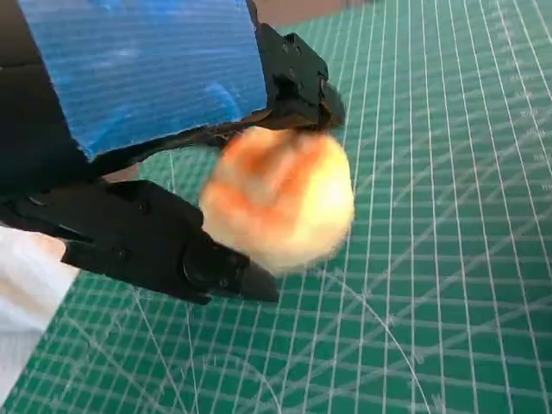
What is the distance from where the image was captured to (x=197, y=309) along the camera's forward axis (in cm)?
15.1

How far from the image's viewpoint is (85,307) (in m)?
0.180

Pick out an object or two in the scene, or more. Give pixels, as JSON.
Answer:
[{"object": "green cutting mat", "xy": [449, 260]}, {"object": "bread roll", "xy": [281, 200]}]

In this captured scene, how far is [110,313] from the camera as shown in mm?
171
